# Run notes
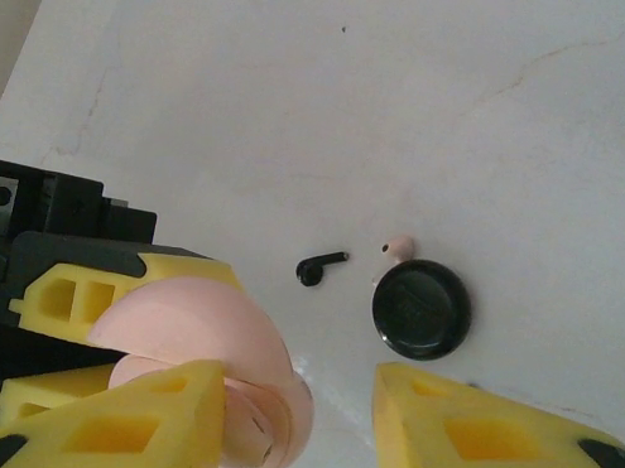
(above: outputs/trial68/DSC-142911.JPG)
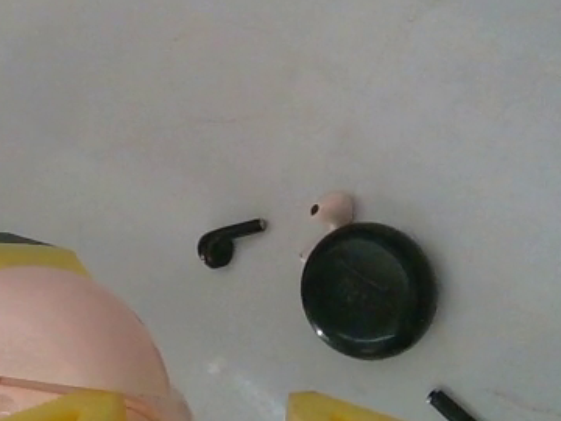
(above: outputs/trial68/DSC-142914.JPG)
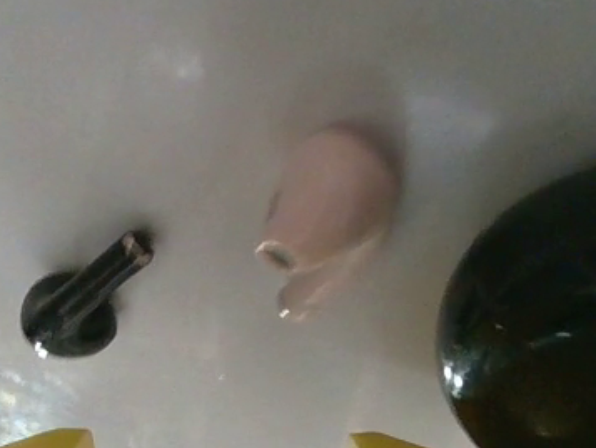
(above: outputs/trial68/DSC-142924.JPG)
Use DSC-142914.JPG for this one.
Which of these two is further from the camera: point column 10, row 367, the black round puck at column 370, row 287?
My answer is the black round puck at column 370, row 287.
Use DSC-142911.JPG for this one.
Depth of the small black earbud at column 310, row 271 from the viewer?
293 mm, roughly.
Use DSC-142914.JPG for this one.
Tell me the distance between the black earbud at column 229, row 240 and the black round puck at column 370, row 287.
Close to 73 mm.
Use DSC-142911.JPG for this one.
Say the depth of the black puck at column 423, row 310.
243 mm, roughly.
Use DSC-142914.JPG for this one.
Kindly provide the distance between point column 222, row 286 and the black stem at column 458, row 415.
approx 108 mm
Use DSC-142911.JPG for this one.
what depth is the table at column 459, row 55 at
About 267 mm from the camera.
